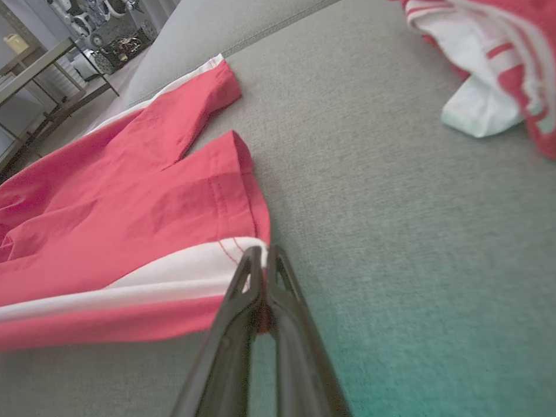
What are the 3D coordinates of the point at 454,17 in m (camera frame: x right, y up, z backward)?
(0.095, 0.103, -0.165)

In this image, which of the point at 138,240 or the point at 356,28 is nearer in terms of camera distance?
the point at 138,240

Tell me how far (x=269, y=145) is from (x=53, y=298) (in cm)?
15.7

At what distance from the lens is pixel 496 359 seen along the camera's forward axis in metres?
0.10

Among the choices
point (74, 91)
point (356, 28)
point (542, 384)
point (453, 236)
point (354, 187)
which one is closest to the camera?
point (542, 384)

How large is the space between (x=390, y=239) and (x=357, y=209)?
2.3cm

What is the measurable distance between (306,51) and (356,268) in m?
0.22

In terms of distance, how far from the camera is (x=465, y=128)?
15.2 centimetres

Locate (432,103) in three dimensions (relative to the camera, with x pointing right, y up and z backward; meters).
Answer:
(0.088, 0.059, -0.173)

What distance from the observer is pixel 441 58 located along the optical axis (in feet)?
0.63

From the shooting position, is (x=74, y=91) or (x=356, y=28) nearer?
(x=356, y=28)

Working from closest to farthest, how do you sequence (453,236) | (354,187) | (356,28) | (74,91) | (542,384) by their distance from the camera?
1. (542,384)
2. (453,236)
3. (354,187)
4. (356,28)
5. (74,91)

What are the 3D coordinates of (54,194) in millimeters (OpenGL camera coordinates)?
(-230, 15, -283)

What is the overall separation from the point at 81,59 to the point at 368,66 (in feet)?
12.71

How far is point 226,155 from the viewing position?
17.7 cm

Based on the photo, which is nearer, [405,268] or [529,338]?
[529,338]

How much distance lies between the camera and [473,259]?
0.395ft

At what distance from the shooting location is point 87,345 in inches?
6.93

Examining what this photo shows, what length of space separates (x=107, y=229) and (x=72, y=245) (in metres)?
0.03

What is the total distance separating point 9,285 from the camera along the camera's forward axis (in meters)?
0.16

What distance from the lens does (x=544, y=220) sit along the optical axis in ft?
0.39

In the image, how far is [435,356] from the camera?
0.11 m

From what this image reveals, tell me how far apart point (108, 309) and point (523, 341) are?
16.8cm
